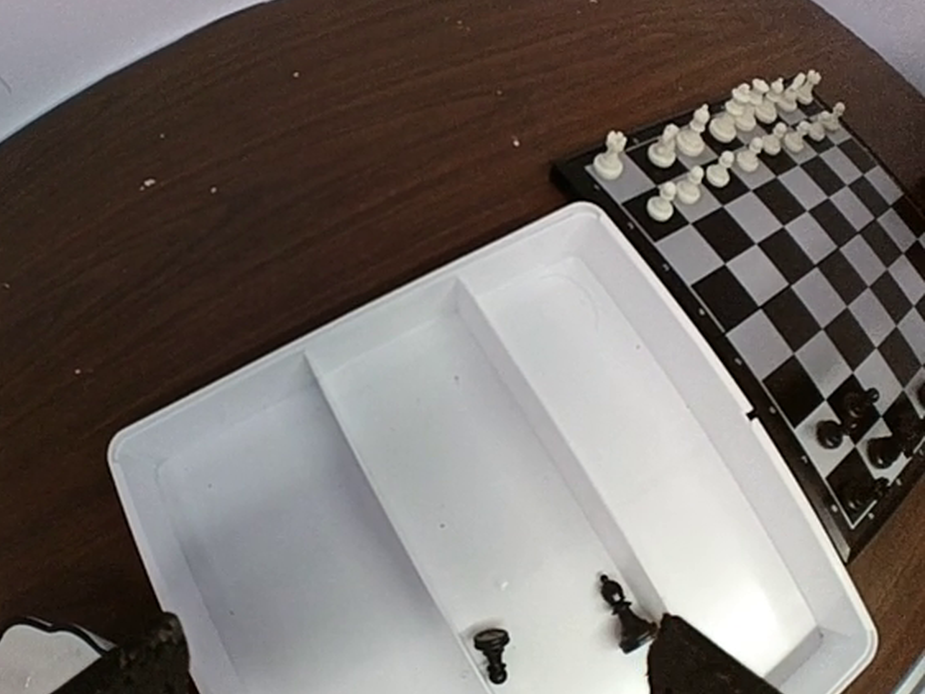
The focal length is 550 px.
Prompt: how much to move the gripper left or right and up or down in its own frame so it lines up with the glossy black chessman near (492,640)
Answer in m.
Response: right: 0.031, down: 0.107

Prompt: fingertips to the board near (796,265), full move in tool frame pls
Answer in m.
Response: right: 0.229, up: 0.029, forward: 0.218

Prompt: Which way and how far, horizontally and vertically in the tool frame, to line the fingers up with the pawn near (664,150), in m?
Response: right: 0.151, up: 0.085

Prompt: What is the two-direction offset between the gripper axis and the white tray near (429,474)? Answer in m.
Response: right: 0.005, down: 0.064

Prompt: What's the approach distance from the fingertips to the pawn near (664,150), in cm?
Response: 26.8

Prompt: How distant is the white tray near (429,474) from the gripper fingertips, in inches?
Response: 6.4

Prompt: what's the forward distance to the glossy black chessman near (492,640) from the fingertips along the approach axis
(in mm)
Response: 86

